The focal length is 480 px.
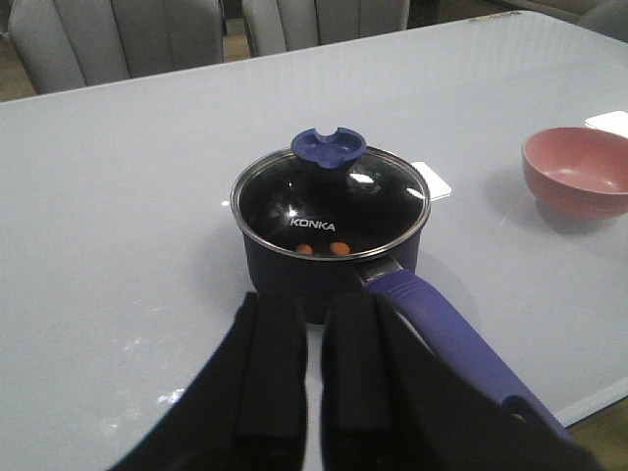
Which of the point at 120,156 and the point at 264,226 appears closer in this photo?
the point at 264,226

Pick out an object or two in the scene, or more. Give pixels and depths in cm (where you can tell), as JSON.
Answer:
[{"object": "lid", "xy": [328, 200]}, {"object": "handle", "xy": [442, 333], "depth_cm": 28.6}, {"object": "pot", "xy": [285, 274], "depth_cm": 38.0}]

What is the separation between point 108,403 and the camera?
1.205 ft

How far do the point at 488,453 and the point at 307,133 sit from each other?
35.8 cm

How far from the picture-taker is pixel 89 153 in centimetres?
66.3

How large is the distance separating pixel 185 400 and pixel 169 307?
38.7cm

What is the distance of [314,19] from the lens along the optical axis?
4.447 feet

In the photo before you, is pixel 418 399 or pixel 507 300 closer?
pixel 418 399

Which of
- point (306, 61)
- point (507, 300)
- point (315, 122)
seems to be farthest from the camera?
point (306, 61)

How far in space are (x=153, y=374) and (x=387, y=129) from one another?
1.505ft

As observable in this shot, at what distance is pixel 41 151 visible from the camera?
2.203ft

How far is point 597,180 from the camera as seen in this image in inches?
21.73

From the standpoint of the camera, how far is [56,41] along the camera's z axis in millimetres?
1139

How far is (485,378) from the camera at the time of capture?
10.32 inches

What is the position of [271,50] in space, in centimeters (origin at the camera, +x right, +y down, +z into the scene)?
(-11.6, -43.3, 128.3)

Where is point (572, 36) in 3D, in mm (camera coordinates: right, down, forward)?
(516, -354, 972)

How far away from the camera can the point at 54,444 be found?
0.343 m

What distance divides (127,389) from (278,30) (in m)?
1.108
